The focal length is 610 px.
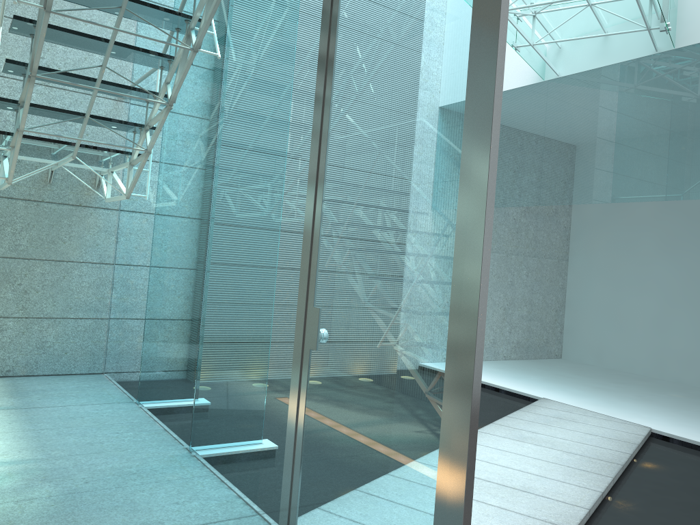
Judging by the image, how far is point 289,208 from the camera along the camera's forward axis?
2272 millimetres

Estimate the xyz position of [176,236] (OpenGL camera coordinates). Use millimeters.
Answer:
(-961, 26, -3347)

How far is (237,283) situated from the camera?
261cm

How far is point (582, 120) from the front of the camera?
15.9 feet

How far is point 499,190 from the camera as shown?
18.1 ft

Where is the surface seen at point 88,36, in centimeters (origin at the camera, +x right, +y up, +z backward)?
(-125, 98, -290)

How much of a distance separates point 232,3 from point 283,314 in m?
1.63

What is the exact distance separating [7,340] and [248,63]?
2757mm

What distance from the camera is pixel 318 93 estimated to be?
214 centimetres

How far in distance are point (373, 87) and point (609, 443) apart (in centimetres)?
288

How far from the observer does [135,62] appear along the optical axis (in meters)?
3.23

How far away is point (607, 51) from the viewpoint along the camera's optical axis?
4.70 metres

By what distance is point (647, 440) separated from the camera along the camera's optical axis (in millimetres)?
4050

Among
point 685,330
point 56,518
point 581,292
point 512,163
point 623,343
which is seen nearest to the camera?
point 56,518

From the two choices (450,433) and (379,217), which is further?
(379,217)

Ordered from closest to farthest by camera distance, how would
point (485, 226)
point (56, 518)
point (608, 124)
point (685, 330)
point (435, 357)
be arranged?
point (485, 226), point (435, 357), point (56, 518), point (608, 124), point (685, 330)

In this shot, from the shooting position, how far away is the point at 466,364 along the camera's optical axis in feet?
4.72

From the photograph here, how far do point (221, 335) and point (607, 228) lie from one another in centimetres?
571

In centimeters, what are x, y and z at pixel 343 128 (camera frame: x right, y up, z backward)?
(-2, 37, -200)

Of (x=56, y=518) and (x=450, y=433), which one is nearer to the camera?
(x=450, y=433)

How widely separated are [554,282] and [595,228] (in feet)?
2.64

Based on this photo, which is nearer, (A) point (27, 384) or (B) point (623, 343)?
(A) point (27, 384)

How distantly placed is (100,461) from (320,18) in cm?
210
